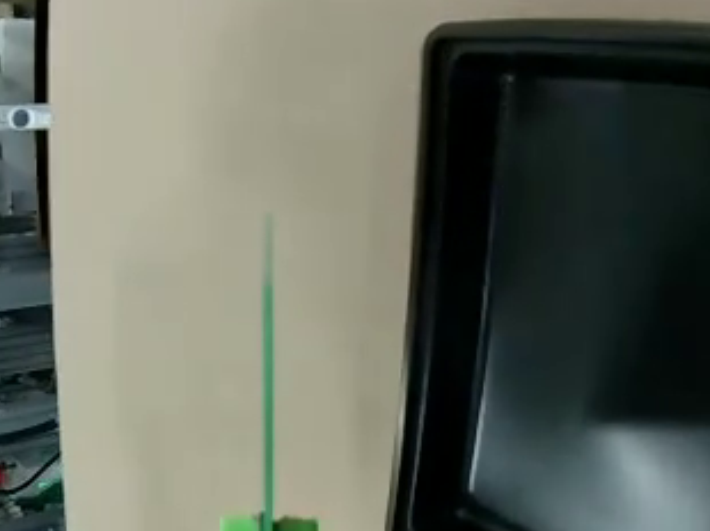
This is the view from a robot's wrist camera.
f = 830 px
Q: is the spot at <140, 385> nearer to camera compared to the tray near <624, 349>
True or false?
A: false
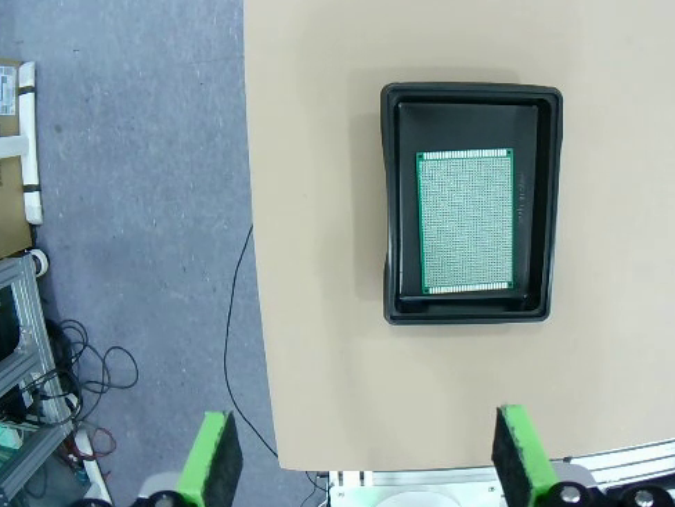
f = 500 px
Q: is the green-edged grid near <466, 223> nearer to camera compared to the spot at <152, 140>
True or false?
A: true
